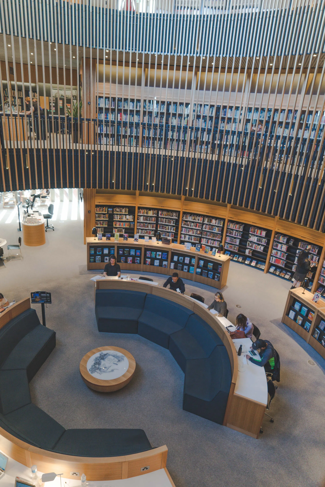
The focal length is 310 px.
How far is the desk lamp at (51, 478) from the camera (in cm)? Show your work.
Edges: (41, 479), (60, 479)
Real size ≈ 18.3 cm
Size in the image = 60 - 41 = 19 px
Depth = focal length × real size / size in the image = 310 × 18.3 / 19 = 298.6 cm
